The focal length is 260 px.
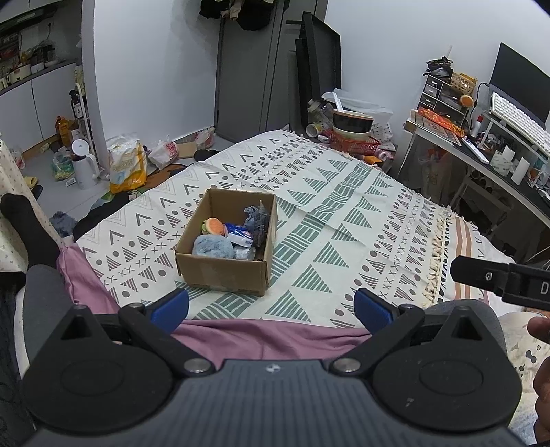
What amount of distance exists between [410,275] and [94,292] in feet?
2.197

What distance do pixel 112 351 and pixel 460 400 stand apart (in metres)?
0.092

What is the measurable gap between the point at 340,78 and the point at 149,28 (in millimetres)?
1088

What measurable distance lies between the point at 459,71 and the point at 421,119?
39.6 centimetres

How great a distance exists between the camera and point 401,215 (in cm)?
66.2

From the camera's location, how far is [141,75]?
1123 millimetres

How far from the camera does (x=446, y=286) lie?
479 mm

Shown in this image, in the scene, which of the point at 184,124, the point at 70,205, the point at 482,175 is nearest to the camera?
the point at 482,175

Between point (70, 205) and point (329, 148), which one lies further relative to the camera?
point (70, 205)

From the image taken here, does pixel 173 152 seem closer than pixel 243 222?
No

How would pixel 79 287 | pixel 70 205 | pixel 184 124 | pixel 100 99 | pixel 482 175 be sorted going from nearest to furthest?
pixel 79 287, pixel 482 175, pixel 100 99, pixel 70 205, pixel 184 124

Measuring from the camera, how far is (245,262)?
1.256 ft

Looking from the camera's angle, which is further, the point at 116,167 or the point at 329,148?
the point at 116,167

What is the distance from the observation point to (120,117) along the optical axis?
1.167m

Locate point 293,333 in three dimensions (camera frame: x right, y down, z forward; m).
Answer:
(0.034, 0.166, 0.384)

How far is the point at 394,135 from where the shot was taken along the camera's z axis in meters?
1.129

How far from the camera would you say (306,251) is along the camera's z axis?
53.8 cm

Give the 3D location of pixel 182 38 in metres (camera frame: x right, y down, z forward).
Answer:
(-0.549, -1.163, 1.165)

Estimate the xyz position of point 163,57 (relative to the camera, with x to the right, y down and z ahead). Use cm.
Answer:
(-63.9, -101.3, 116.0)

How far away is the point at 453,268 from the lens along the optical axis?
0.141m

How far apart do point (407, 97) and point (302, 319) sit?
1.128m

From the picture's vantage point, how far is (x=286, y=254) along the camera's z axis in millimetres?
528

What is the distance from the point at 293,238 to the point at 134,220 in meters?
0.378
